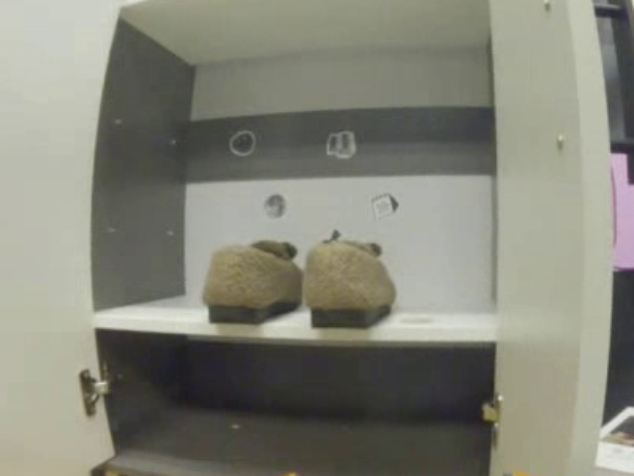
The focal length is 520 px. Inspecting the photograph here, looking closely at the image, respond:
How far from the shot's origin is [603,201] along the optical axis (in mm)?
193

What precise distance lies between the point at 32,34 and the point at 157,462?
1.774 ft

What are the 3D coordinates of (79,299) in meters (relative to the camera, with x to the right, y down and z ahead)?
(-0.278, 0.073, 0.537)

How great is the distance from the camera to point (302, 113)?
30.93 inches

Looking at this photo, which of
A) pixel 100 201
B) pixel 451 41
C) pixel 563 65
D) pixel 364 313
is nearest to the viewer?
pixel 563 65

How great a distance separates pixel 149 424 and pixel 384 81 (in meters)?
0.665

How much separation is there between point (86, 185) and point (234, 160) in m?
0.299

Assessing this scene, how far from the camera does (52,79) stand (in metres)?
0.475

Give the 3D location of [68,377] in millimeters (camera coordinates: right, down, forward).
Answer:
(-282, 164, 493)

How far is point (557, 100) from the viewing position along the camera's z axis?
0.777 ft

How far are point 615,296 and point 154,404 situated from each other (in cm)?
88.0

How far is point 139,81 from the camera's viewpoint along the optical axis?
667 mm

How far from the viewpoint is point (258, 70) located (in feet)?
2.660

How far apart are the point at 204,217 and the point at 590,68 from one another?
696 mm

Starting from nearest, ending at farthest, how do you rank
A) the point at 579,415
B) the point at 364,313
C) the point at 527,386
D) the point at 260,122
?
the point at 579,415 → the point at 527,386 → the point at 364,313 → the point at 260,122

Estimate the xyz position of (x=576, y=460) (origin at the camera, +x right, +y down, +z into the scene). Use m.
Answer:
(0.111, 0.111, 0.181)

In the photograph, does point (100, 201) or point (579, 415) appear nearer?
point (579, 415)

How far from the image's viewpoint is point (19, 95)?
42.5 cm

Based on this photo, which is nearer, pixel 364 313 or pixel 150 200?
pixel 364 313

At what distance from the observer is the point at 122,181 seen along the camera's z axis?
641 millimetres

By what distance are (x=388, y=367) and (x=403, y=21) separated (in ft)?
1.818

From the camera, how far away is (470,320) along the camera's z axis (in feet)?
1.550

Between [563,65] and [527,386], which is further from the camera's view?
[527,386]
